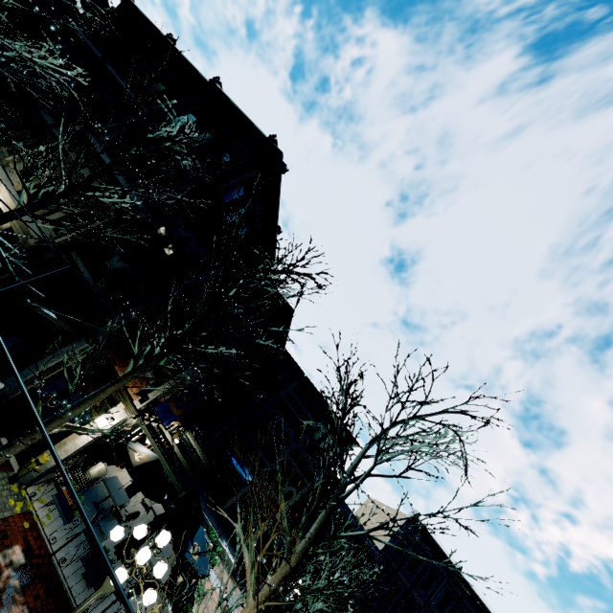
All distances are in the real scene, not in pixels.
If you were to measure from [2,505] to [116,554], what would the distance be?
3.38m

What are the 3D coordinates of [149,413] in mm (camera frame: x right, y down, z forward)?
(-5684, 3876, 11125)

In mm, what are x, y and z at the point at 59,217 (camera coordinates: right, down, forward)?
(-10015, -3597, 12445)

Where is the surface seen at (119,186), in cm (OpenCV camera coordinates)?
(-799, -513, 1307)

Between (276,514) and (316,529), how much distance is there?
21.0 meters

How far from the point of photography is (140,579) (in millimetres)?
5371

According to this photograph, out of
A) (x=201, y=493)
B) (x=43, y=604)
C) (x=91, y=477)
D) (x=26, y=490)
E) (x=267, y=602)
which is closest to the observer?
(x=267, y=602)

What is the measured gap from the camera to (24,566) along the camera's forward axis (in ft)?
24.6

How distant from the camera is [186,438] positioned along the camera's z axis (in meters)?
16.3

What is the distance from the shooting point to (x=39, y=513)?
8.88 meters

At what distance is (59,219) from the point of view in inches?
490

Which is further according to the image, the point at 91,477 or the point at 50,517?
the point at 91,477

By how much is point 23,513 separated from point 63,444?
180 cm

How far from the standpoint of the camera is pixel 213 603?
50.4 feet

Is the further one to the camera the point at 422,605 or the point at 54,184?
the point at 422,605

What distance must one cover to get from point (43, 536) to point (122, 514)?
4856mm

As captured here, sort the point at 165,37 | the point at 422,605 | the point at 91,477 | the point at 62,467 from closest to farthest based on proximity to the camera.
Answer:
the point at 62,467
the point at 91,477
the point at 165,37
the point at 422,605

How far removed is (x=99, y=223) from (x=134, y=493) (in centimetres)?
1137

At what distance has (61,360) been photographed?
1052cm

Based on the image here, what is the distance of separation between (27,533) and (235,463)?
1586 cm

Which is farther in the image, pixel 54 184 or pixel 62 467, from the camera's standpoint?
pixel 54 184

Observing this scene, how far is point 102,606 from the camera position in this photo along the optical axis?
29.0 ft

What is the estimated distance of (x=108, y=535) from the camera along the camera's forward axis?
1112 centimetres
